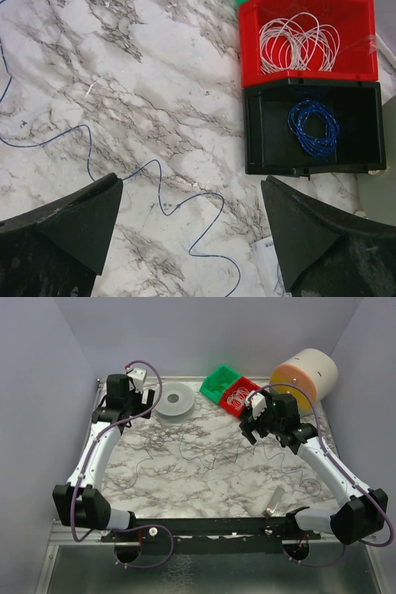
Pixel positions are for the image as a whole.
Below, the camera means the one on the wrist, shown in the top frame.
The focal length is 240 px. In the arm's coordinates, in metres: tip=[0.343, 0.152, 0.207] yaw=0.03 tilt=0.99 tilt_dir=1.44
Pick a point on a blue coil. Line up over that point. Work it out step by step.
Blue coil: pixel (312, 127)
Spot straight below the gripper: (165, 178)
Offset right in the picture ~ 0.231 m
Offset up in the picture ~ 0.076 m
Picture right, in the arm's axes = (cos(yaw), sin(yaw)) = (cos(0.03), sin(0.03)) = (1.000, 0.030)
Picture up, in the arm's axes = (-sin(yaw), cos(yaw)) = (-0.030, 1.000)
Move = offset right * picture right + offset up * picture up = 0.231 * (1.000, 0.030) + 0.076 * (-0.030, 1.000) = (0.229, 0.083) m
Target = tip + move = (0.343, 0.152) + (0.229, 0.083) = (0.572, 0.235) m
Length of the move = sqrt(0.229**2 + 0.083**2) = 0.244 m
Lined up before moving (within 0.02 m)? 0.244 >= 0.02, so no
